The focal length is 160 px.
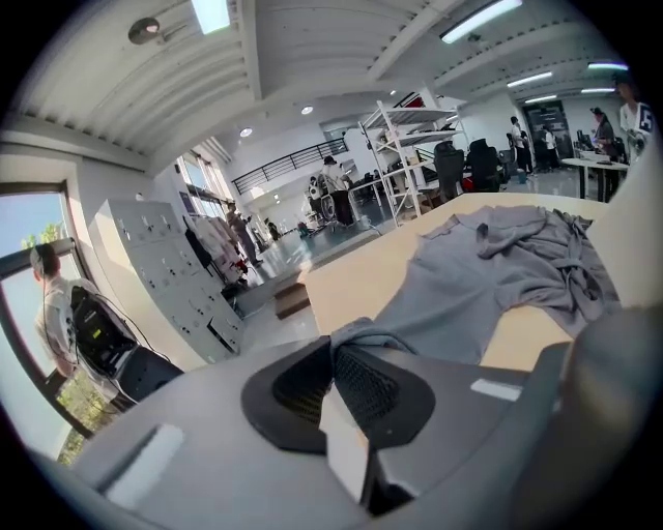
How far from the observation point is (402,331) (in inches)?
8.10

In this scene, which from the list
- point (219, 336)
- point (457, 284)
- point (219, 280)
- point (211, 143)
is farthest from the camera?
point (211, 143)

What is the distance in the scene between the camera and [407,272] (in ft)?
0.994

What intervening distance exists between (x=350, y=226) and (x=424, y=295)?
130.42 inches

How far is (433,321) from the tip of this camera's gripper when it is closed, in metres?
0.170

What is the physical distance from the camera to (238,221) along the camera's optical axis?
3.449m

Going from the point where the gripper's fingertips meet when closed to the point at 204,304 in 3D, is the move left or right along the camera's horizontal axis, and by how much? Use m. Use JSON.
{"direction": "left", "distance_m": 1.295}

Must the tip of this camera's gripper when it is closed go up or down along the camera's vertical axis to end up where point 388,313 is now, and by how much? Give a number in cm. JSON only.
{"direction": "down", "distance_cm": 3.4}

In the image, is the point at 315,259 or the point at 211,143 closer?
the point at 315,259

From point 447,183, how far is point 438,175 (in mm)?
144

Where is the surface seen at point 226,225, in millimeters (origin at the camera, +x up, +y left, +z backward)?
(729, 2020, -2686)

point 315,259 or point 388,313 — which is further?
point 315,259

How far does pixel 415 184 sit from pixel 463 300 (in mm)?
3330

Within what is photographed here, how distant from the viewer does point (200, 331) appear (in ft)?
3.599

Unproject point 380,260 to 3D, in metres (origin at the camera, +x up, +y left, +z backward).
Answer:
(0.006, -0.150, -0.449)

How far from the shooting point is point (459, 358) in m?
0.144

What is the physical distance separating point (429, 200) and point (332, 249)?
61.98 inches

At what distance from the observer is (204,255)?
1.965 metres

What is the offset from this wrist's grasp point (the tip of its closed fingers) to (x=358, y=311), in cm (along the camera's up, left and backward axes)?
(-4.5, -5.0, -19.3)

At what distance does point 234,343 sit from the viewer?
1475 mm

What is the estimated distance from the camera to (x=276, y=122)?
5.610 meters

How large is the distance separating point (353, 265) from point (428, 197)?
1.993m

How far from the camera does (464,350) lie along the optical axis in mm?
144

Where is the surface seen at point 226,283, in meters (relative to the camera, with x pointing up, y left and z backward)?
(-0.362, 1.802, -2.422)

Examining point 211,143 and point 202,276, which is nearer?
point 202,276

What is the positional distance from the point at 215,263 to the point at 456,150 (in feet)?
12.519

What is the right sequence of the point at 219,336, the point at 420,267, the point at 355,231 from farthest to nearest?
the point at 355,231 > the point at 219,336 > the point at 420,267
